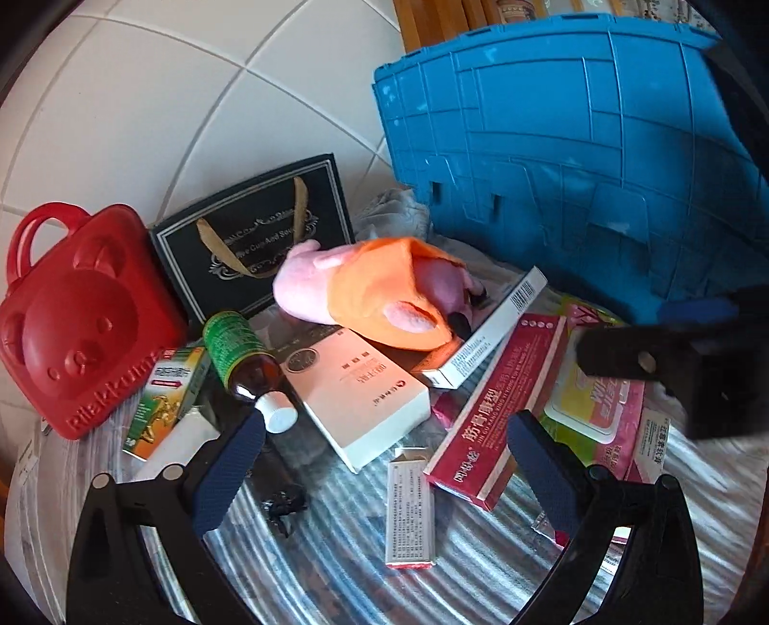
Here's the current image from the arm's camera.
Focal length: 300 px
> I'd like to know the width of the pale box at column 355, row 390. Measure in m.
Looks like 0.075 meters.
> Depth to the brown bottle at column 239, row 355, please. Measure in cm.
22.0 centimeters from the camera.
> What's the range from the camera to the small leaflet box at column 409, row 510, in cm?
Depth: 15.3 centimeters.
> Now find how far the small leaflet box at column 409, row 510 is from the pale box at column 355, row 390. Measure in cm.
9.5 centimeters
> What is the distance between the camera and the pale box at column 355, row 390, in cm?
About 21.4 centimeters.
